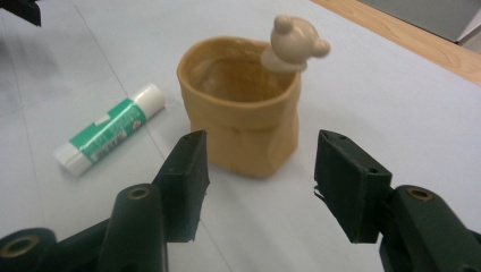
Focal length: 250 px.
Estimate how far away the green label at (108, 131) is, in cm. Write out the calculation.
Actual size ~ 5.5 cm
Opposite edges: (82, 151), (140, 108)
Size in the image = sqrt((140 - 82)**2 + (151 - 108)**2) = 72 px
Distance from the camera = focal length * actual size / size in the image = 250 * 5.5 / 72 = 19.1 cm
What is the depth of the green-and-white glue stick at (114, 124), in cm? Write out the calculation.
Actual size ~ 9.3 cm
Opposite edges: (63, 166), (157, 90)
Size in the image = sqrt((157 - 63)**2 + (166 - 90)**2) = 121 px
Distance from the camera = focal length * actual size / size in the image = 250 * 9.3 / 121 = 19.2 cm
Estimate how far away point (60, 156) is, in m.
0.178
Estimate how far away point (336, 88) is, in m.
0.249
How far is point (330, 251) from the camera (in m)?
0.157
